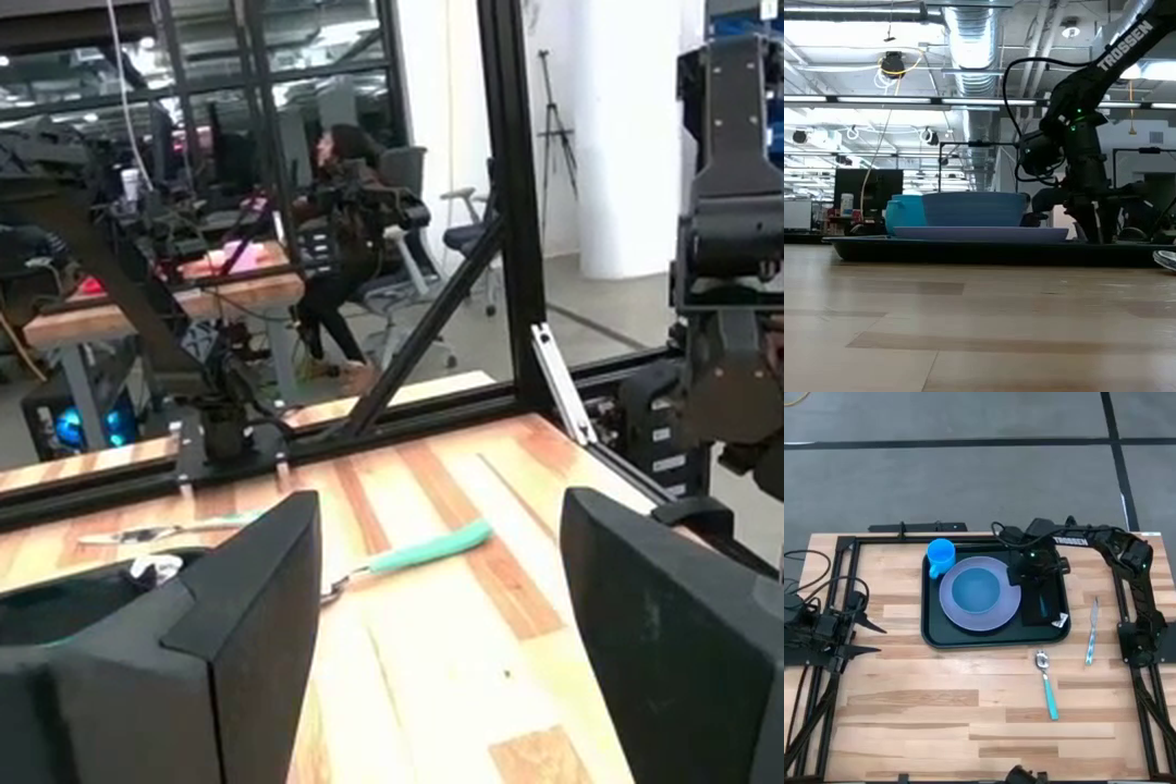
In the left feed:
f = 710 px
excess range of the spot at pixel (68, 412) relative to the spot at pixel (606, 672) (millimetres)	2248
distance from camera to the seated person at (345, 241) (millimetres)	2222
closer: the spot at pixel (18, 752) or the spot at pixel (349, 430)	spot at pixel (18, 752)
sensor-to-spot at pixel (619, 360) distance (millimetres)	904
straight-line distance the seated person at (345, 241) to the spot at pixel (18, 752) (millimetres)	2246
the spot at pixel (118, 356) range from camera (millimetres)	2416
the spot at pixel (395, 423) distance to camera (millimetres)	840
